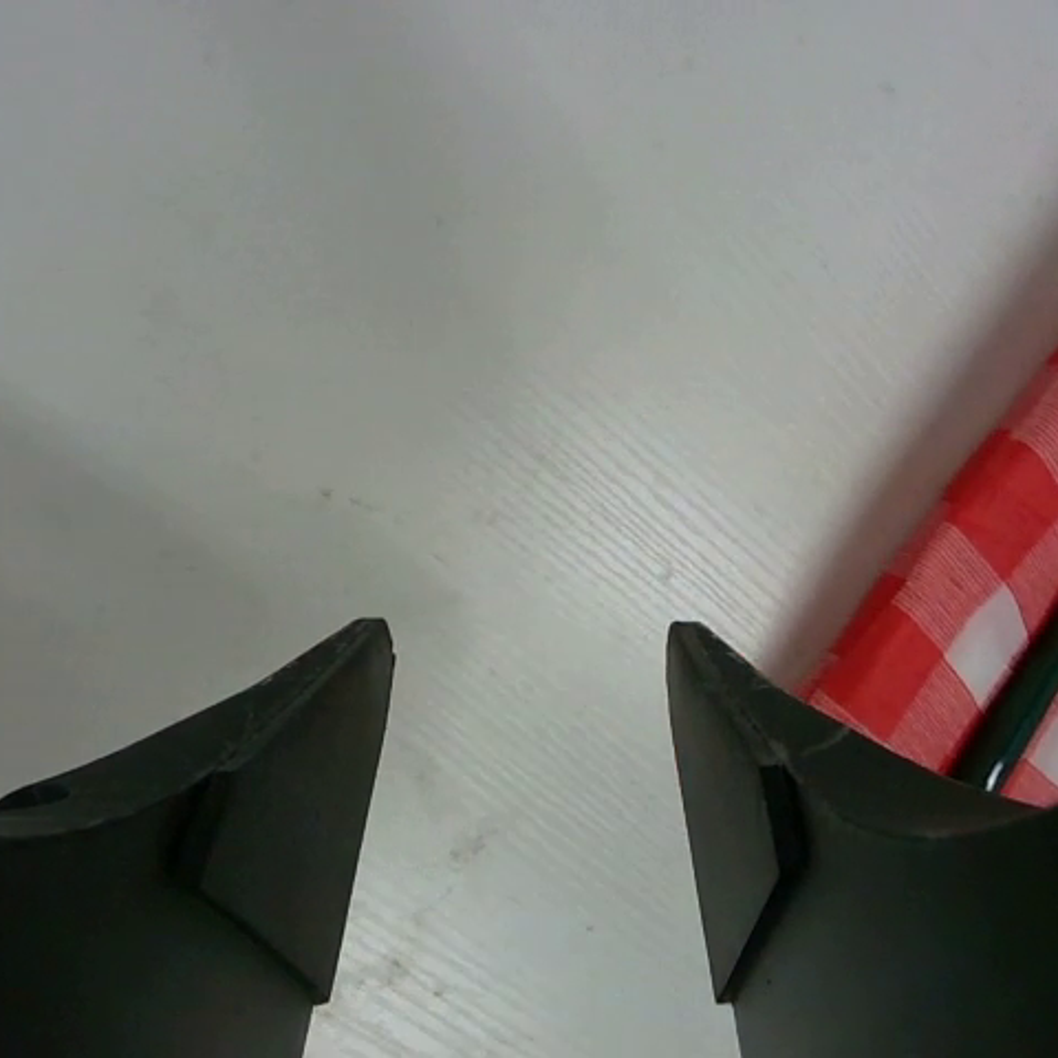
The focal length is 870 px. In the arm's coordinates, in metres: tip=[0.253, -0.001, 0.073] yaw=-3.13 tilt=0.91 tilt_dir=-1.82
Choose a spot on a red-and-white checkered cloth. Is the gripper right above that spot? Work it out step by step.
Red-and-white checkered cloth: pixel (1010, 474)
Spot straight below the gripper: (467, 601)
Error right in the picture ≈ 0.138 m
Error up in the picture ≈ 0.030 m
Picture right, in the arm's axes = (cos(yaw), sin(yaw)) = (cos(-3.13), sin(-3.13)) = (-1.000, -0.012)
Picture up, in the arm's axes = (-sin(yaw), cos(yaw)) = (0.012, -1.000)
Move = error right × picture right + error up × picture up = 0.138 × (-1.000, -0.012) + 0.030 × (0.012, -1.000) = (-0.138, -0.032) m
New position = tip + move = (0.253, -0.001) + (-0.138, -0.032) = (0.115, -0.033) m
Length of the move = √((-0.138)² + (-0.032)²) = 0.142 m
Lined up (within 0.02 m)? 0.142 ≥ 0.02, so no
